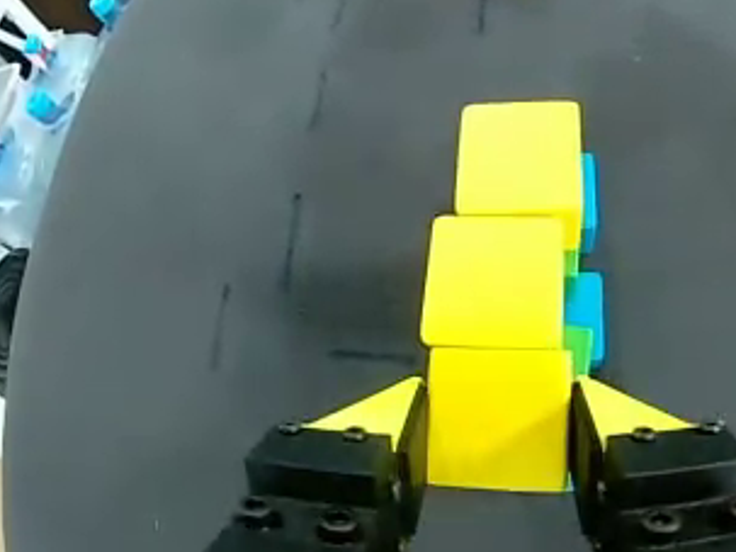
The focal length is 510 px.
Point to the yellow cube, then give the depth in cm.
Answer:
(496,419), 9.9 cm

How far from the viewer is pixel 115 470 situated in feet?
0.77

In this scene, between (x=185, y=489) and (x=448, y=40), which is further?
(x=448, y=40)

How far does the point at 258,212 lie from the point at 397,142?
0.08 m

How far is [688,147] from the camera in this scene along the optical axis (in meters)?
0.18

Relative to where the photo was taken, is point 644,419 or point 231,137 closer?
point 644,419

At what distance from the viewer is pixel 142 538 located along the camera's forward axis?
22.1 centimetres

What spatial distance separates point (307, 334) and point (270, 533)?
149 millimetres

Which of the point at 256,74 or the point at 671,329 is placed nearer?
the point at 671,329

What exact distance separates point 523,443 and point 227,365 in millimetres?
164

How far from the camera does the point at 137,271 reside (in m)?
0.26

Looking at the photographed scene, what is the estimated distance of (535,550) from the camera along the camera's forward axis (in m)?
0.17

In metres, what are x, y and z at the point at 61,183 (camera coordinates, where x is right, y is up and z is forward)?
(-0.222, 0.052, 0.313)

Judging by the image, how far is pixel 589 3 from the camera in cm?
22.1

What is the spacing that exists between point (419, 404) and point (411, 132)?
0.513 ft

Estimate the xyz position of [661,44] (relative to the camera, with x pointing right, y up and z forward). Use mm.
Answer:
(141, 112, 201)

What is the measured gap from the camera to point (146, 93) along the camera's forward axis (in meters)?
0.31

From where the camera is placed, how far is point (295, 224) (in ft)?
0.78
